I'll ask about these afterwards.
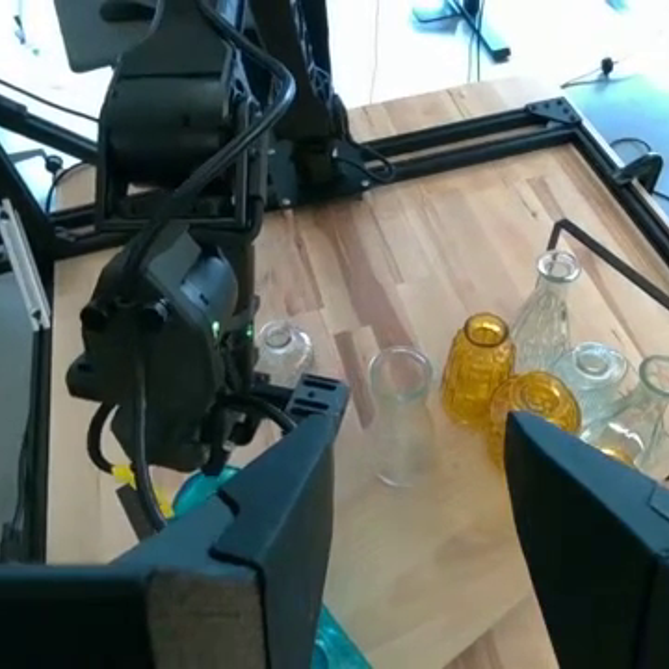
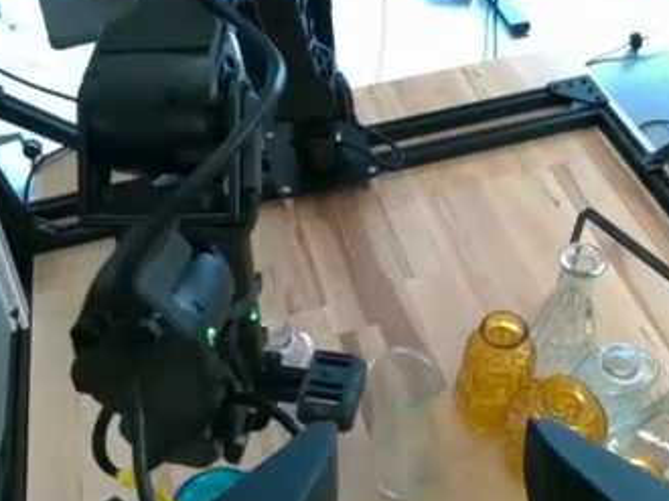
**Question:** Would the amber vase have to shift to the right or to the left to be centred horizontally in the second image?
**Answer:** left

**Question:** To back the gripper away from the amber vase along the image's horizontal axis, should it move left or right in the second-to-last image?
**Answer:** left

